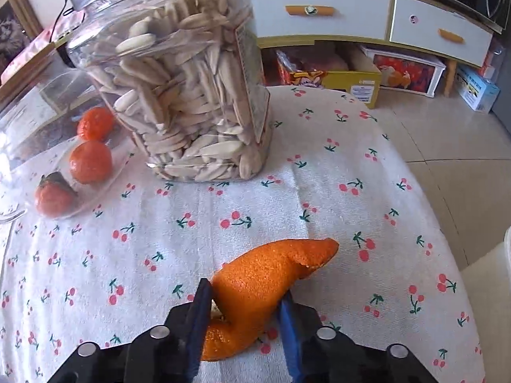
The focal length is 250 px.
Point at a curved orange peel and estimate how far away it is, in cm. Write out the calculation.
Pixel: (250, 286)
Edge pixels: (229, 263), (276, 307)
Size in the image = sqrt((276 - 229)^2 + (307 - 263)^2) = 64 px
Physical size: about 3.0 cm
Distance from the camera = focal length * physical size / size in the image = 250 * 3.0 / 64 = 11.7 cm
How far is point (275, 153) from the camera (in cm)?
16.7
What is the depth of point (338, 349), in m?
0.068
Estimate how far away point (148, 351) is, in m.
0.065
